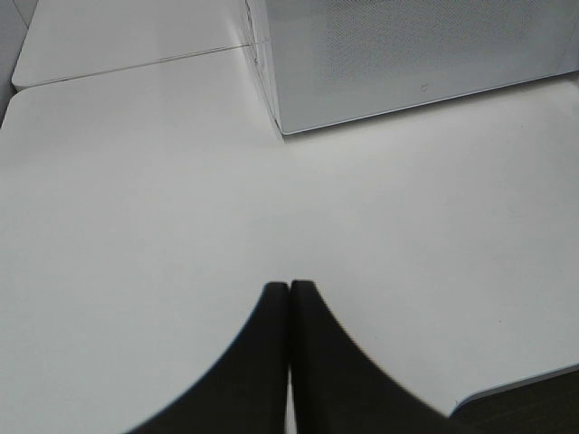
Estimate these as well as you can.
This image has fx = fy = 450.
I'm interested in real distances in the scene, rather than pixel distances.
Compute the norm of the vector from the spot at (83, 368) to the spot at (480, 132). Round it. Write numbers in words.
Forty-eight centimetres.
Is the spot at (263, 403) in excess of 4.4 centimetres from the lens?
Yes.
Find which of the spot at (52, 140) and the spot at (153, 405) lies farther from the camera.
The spot at (52, 140).
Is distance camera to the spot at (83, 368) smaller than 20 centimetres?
No.
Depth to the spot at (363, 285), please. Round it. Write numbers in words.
Forty-one centimetres.
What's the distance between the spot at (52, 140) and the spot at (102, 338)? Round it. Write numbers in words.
Thirty-two centimetres.
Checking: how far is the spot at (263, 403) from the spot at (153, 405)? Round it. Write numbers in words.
Thirty-three centimetres.
